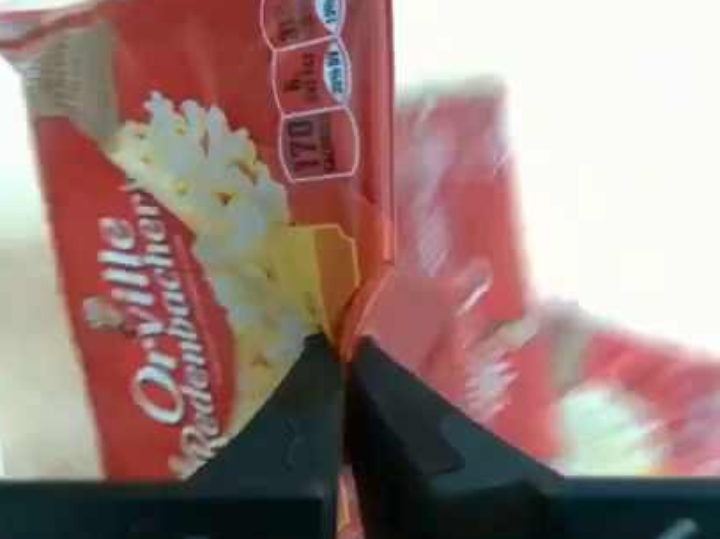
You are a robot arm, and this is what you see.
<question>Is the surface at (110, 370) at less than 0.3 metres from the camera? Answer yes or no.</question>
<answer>Yes</answer>
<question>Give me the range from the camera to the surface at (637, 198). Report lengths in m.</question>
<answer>0.254 metres</answer>
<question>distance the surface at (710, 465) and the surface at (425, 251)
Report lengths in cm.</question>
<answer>18.0 centimetres</answer>
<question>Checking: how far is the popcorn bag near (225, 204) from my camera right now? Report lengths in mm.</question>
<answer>108 millimetres</answer>
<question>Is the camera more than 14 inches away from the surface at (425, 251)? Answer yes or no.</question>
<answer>No</answer>
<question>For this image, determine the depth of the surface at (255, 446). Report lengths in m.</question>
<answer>0.064 metres</answer>
